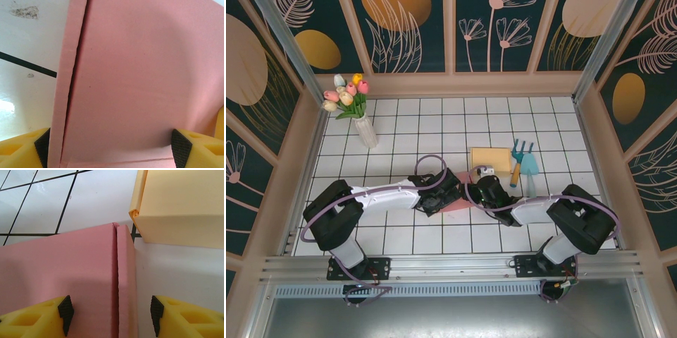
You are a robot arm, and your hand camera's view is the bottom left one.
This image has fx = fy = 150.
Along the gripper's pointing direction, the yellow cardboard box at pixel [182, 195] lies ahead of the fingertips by 0.026 meters.
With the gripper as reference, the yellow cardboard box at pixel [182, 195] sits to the right.
